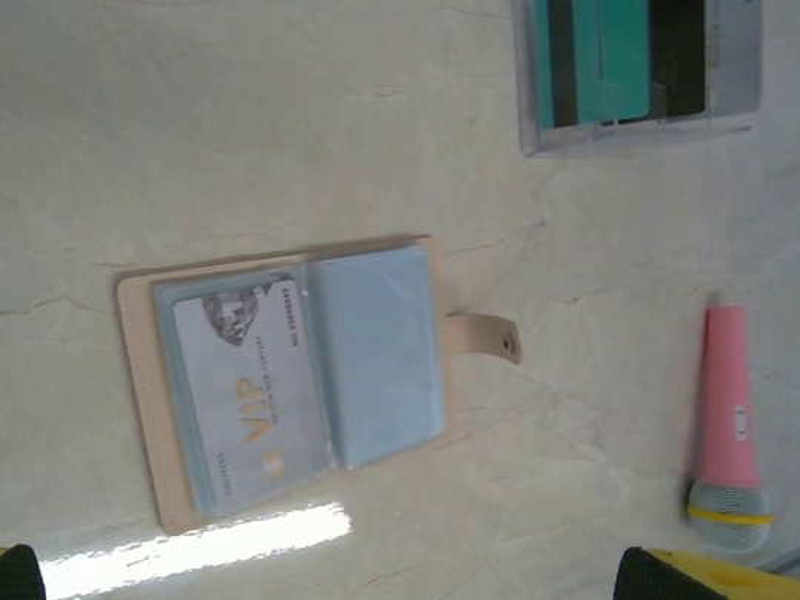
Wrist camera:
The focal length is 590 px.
The card holder at x=218, y=364 is approximately 10cm in width.
To fit around the pale credit card at x=245, y=346, the fingers should spread 5cm.
From one end to the other, the pale credit card at x=245, y=346 is roughly 9cm.
A ruler laid along the card holder at x=218, y=364 would read about 18cm.
In this image, the depth of the pale credit card at x=245, y=346 is roughly 24cm.
